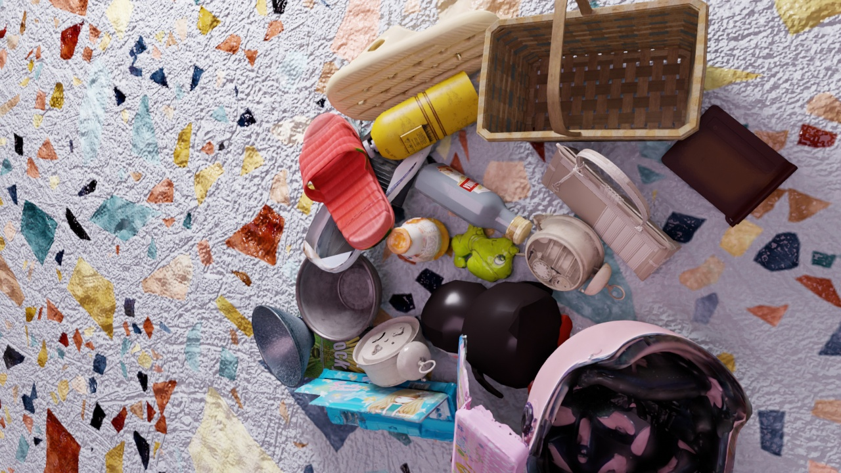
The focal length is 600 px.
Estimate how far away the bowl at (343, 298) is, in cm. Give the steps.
Edges: (295, 297), (381, 297)
True size: about 13.1 cm
Size in the image = 381 - 295 = 86 px
Depth = focal length * true size / size in the image = 600 * 13.1 / 86 = 91.4 cm
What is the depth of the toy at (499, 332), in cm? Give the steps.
Edges: (420, 324), (562, 324)
True size: about 18.4 cm
Size in the image = 562 - 420 = 142 px
Depth = focal length * true size / size in the image = 600 * 18.4 / 142 = 77.7 cm
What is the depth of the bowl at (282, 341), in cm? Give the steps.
Edges: (283, 310), (283, 384)
True size: about 11.4 cm
Size in the image = 384 - 310 = 74 px
Depth = focal length * true size / size in the image = 600 * 11.4 / 74 = 92.4 cm
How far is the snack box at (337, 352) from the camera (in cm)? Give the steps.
Edges: (305, 372), (363, 372)
True size: about 9.2 cm
Size in the image = 363 - 305 = 58 px
Depth = focal length * true size / size in the image = 600 * 9.2 / 58 = 95.2 cm
